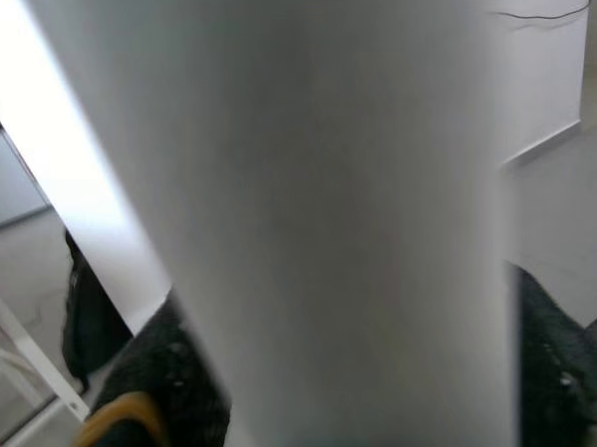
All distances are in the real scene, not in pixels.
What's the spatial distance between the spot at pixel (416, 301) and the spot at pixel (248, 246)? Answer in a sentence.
Measured in 3D, the distance from the spot at pixel (416, 301) to the spot at pixel (248, 246) is 27 millimetres.
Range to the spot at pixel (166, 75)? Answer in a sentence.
From where the picture was taken, the spot at pixel (166, 75) is about 54 millimetres away.
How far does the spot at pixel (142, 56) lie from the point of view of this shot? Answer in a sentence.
The range from the camera to the spot at pixel (142, 56) is 51 millimetres.
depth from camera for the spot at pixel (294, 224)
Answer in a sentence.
Looking through the camera, the spot at pixel (294, 224) is about 59 millimetres away.
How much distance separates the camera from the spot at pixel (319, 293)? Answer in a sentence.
Seen from the camera, the spot at pixel (319, 293) lies at a depth of 62 millimetres.
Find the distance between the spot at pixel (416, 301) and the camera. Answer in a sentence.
The spot at pixel (416, 301) has a depth from the camera of 59 millimetres.
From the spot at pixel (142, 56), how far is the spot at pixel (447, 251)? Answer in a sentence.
distance from the spot at pixel (142, 56) to the spot at pixel (447, 251) is roughly 48 millimetres
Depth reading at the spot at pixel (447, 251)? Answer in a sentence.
The z-distance from the camera to the spot at pixel (447, 251) is 57 millimetres.
